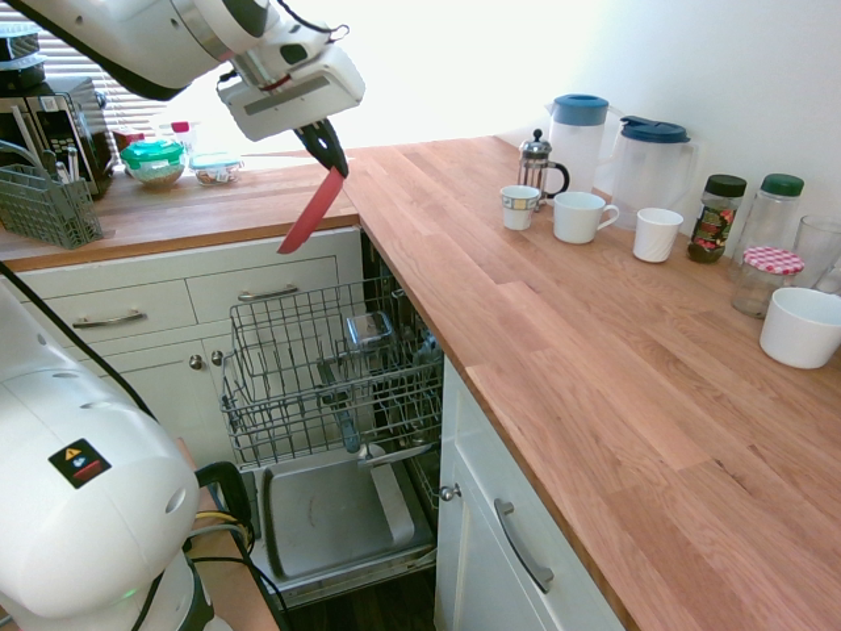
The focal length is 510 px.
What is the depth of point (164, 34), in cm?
51.2
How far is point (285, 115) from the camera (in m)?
0.701
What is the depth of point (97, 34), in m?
0.471
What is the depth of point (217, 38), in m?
0.520
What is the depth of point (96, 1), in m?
0.479
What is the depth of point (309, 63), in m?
0.626
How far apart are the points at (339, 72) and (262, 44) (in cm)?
9.5
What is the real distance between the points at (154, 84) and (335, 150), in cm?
25.7
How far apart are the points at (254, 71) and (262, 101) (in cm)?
6.7
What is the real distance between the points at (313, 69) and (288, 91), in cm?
6.3
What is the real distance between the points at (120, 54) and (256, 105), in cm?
21.3
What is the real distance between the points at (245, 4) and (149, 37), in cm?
10.2
